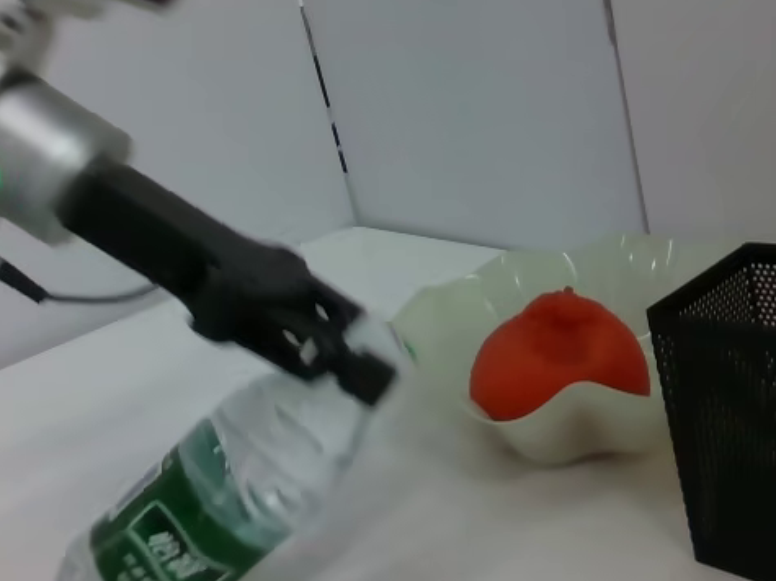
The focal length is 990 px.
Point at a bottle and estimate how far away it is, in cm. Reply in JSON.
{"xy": [257, 467], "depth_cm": 37.6}
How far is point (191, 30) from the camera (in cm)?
90.7
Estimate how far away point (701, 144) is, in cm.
61.2
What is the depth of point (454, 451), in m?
0.526
